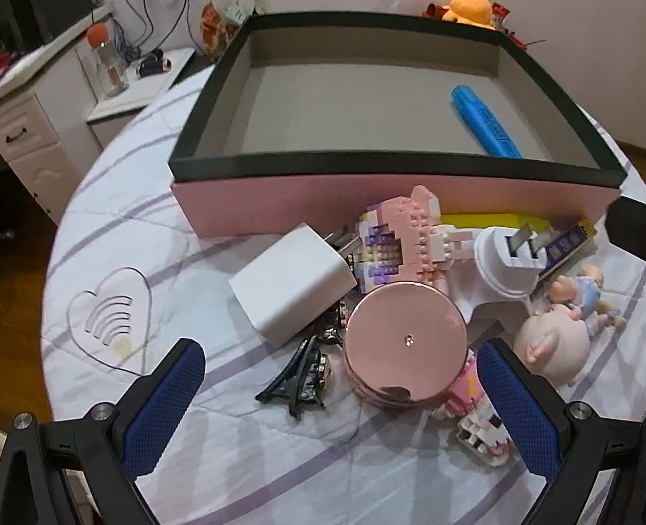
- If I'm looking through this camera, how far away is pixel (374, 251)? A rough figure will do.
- 16 cm
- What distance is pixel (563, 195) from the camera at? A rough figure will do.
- 16 cm
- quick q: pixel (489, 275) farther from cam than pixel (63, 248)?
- No
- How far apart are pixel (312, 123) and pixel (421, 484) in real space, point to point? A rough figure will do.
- 25 cm
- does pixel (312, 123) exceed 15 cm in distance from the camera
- Yes
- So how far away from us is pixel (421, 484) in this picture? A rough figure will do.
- 12 cm
